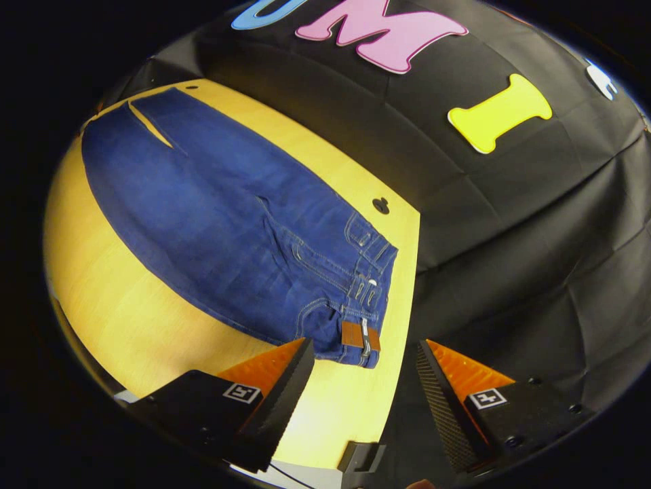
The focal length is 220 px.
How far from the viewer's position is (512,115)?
0.806ft

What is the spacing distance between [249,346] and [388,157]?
54.5 cm

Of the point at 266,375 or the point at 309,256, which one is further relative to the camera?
the point at 309,256

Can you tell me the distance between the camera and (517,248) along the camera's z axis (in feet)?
1.473

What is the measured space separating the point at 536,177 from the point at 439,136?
29.6cm

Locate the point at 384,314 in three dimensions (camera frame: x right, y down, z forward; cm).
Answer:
(9.5, 13.3, 33.0)

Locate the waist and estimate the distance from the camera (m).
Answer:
(370,298), 0.327 m

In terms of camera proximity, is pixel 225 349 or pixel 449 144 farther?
pixel 449 144

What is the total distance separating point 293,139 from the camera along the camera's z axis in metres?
0.474

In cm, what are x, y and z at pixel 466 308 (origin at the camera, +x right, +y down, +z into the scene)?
(45.2, 23.9, 56.7)

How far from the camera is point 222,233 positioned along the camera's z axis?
0.862ft

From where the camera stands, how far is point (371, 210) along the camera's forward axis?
1.570ft

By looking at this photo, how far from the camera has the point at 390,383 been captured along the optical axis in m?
0.251

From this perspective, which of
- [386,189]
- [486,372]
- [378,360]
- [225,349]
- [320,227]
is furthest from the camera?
[386,189]

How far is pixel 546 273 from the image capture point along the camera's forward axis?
35.8cm

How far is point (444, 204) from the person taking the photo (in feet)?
1.740

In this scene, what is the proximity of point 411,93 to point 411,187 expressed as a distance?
29.9 cm

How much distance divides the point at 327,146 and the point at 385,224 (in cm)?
29.6
